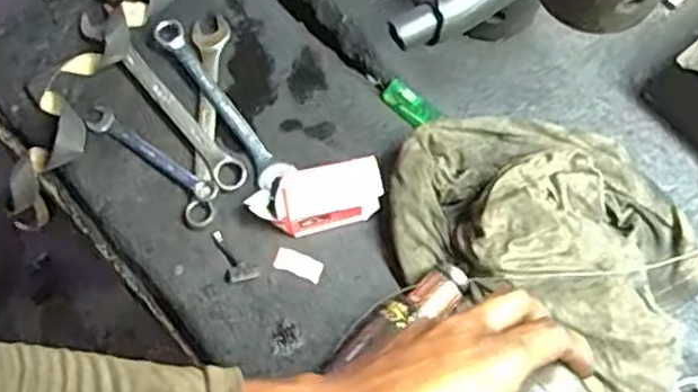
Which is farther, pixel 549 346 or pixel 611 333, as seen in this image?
pixel 611 333

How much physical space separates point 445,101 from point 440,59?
43 mm

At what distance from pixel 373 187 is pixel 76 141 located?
0.266 metres

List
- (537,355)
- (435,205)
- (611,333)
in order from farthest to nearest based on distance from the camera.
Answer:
(435,205) → (611,333) → (537,355)

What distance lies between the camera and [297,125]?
65.1 cm

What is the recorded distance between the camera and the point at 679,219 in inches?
23.29

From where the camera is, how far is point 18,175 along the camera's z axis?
24.84 inches

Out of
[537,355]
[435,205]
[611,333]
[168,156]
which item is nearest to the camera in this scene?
[537,355]

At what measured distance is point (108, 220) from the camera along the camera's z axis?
2.010 feet

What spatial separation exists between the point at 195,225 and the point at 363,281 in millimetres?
153

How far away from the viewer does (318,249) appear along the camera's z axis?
0.612 meters

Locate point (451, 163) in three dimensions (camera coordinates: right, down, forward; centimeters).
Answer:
(8.4, -2.6, 58.4)

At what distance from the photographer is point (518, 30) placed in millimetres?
666

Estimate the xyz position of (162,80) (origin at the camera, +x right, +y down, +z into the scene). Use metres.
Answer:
(-0.174, -0.108, 0.651)

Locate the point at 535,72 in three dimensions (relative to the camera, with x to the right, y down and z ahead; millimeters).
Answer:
(172, -114, 659)

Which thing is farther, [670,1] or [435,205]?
[670,1]

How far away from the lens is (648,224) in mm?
588

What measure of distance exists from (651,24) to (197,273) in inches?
18.85

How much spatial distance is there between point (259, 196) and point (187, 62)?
6.19 inches

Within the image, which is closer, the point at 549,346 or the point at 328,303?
the point at 549,346

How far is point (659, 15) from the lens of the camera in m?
0.677

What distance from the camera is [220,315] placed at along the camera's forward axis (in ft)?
1.956

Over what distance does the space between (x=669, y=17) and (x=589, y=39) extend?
7.9 centimetres
